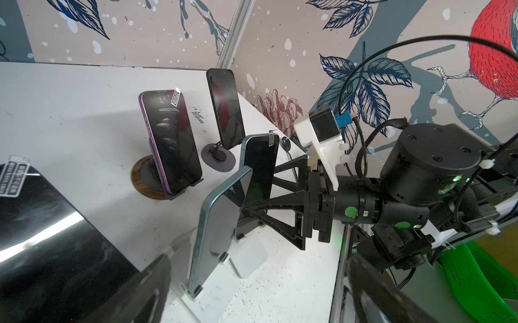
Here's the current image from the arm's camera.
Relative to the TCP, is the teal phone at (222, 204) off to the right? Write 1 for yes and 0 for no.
0

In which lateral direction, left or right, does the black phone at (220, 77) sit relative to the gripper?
Left, as far as I can tell.

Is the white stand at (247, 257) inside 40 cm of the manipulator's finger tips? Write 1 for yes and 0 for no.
1

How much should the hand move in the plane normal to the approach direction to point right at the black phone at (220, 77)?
Go 69 mm left and 58 mm up.

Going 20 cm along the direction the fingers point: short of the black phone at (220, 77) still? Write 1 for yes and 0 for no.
1

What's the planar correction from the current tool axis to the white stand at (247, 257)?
It's 16 mm left and 193 mm down.

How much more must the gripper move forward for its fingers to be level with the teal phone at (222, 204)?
64 mm in the pointing direction.

